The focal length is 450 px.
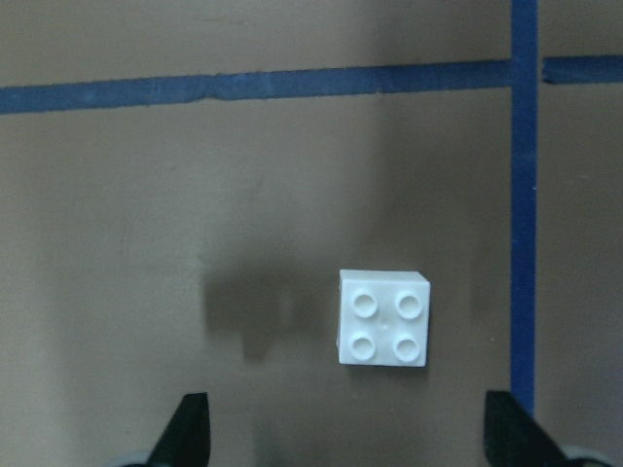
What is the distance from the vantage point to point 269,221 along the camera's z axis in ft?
0.595

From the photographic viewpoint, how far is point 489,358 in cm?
18.7

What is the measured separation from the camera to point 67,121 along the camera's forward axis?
17.7 cm

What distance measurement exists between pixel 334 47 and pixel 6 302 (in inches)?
6.62

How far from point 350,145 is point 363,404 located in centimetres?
10.8

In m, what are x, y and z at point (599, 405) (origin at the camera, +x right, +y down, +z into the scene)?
(0.120, 0.071, 0.189)

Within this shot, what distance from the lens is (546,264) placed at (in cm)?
18.2

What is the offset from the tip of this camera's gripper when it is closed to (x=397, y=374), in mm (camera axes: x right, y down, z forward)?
(23, 1, 29)

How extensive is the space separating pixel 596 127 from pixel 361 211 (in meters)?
0.097

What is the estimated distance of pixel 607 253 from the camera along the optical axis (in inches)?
7.13

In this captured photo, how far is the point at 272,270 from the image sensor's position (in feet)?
0.604

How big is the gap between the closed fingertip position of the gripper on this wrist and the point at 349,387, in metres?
0.030

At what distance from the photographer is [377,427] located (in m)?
0.191

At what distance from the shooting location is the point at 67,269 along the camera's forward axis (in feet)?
0.604

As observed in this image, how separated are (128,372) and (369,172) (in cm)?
13.0

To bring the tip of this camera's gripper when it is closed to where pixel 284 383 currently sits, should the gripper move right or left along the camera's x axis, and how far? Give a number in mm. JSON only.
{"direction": "left", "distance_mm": 25}

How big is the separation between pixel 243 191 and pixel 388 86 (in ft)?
0.228

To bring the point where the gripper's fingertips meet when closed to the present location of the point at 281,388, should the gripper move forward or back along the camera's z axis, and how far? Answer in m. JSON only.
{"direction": "forward", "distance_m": 0.030}

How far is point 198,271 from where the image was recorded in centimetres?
18.4

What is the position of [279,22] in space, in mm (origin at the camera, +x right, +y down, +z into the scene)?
(-13, -81, 172)

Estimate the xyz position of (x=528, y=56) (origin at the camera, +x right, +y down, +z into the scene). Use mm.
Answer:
(82, -68, 172)

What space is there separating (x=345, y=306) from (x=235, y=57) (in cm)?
10.4
